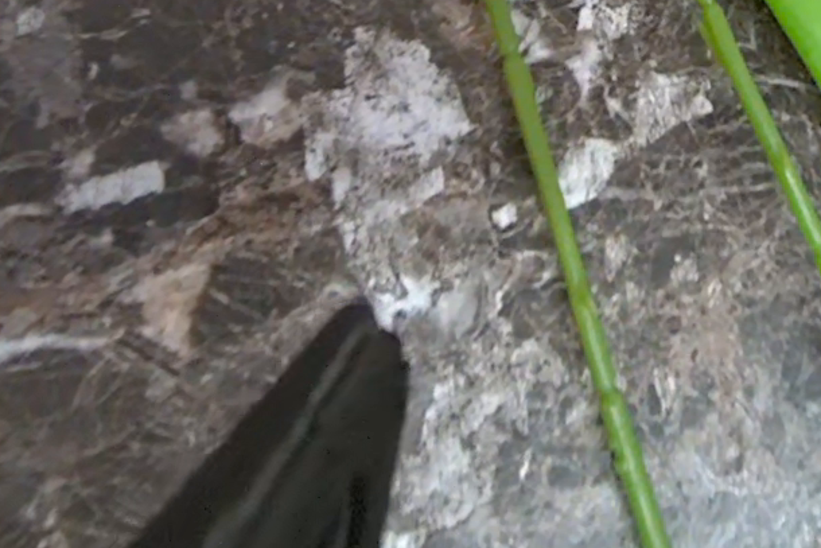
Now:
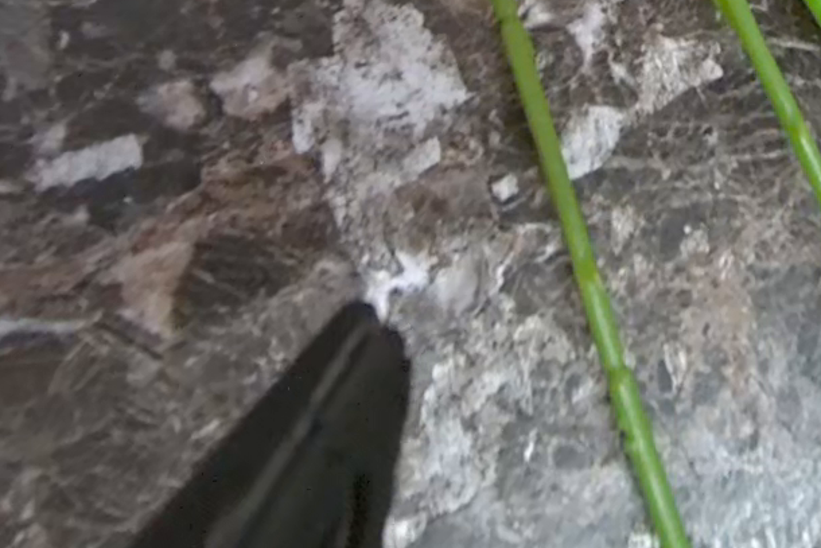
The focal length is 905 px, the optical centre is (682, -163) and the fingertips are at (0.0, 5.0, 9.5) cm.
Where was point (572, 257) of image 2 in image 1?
[567, 284]
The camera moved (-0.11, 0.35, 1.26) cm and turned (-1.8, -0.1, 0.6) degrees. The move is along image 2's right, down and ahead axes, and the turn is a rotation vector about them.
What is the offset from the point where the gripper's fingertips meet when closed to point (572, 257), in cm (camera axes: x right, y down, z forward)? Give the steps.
Match in image 1: (567, 284)
Lens distortion: small
Without the rotation = (567, 284) rotated by (1.8, 0.1, -0.6) degrees = (575, 250)
Shift in y = 250 - 257 = -7 px, too small to triangulate
Depth by eye ≈ 18.6 cm
Right of the camera ≈ -2.3 cm
Down from the camera ≈ 8.1 cm
Offset = (right, down, depth) - fingertips = (-2.3, 8.1, 18.6) - (0.0, 5.0, 9.5) = (-2.3, 3.1, 9.1) cm
Would closing now pinch that exact spot? no
